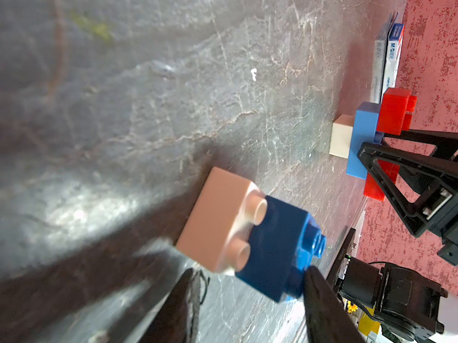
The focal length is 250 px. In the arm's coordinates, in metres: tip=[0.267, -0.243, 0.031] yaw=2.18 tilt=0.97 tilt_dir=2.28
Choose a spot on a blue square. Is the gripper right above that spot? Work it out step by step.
Blue square: pixel (277, 248)
Going straight down, the gripper lands at: (250, 280)
Gap right in the picture ~ 0.009 m
Gap up in the picture ~ 0.011 m
Picture right, in the arm's axes = (cos(yaw), sin(yaw)) = (cos(2.18), sin(2.18)) = (-0.572, 0.820)
Picture up, in the arm's axes = (-sin(yaw), cos(yaw)) = (-0.820, -0.572)
Move = gap right * picture right + gap up * picture up = 0.009 * (-0.572, 0.820) + 0.011 * (-0.820, -0.572) = (-0.014, 0.001) m
New position = tip + move = (0.267, -0.243) + (-0.014, 0.001) = (0.253, -0.242) m
Distance to move = sqrt((-0.014)**2 + 0.001**2) = 0.014 m
Lined up (within 0.02 m)? 0.014 < 0.02, so yes
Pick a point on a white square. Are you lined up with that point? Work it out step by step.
White square: pixel (216, 220)
Going straight down, the gripper lands at: (250, 280)
Gap right in the picture ~ -0.003 m
Gap up in the picture ~ 0.023 m
Picture right, in the arm's axes = (cos(yaw), sin(yaw)) = (cos(2.18), sin(2.18)) = (-0.572, 0.820)
Picture up, in the arm's axes = (-sin(yaw), cos(yaw)) = (-0.820, -0.572)
Move = gap right * picture right + gap up * picture up = -0.003 * (-0.572, 0.820) + 0.023 * (-0.820, -0.572) = (-0.017, -0.016) m
New position = tip + move = (0.267, -0.243) + (-0.017, -0.016) = (0.250, -0.259) m
Distance to move = sqrt((-0.017)**2 + (-0.016)**2) = 0.023 m
Lined up (within 0.02 m)? 0.023 >= 0.02, so no
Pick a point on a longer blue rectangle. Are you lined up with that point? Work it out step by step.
Longer blue rectangle: pixel (364, 139)
Going straight down, the gripper lands at: (250, 280)
Gap right in the picture ~ 0.179 m
Gap up in the picture ~ -0.007 m, after correcting for the viewing angle (in raw pixels, the point is above the landing spot)
Picture right, in the arm's axes = (cos(yaw), sin(yaw)) = (cos(2.18), sin(2.18)) = (-0.572, 0.820)
Picture up, in the arm's axes = (-sin(yaw), cos(yaw)) = (-0.820, -0.572)
Move = gap right * picture right + gap up * picture up = 0.179 * (-0.572, 0.820) + (-0.007) * (-0.820, -0.572) = (-0.097, 0.151) m
New position = tip + move = (0.267, -0.243) + (-0.097, 0.151) = (0.170, -0.092) m
Distance to move = sqrt((-0.097)**2 + 0.151**2) = 0.179 m
Lined up (within 0.02 m)? 0.179 >= 0.02, so no
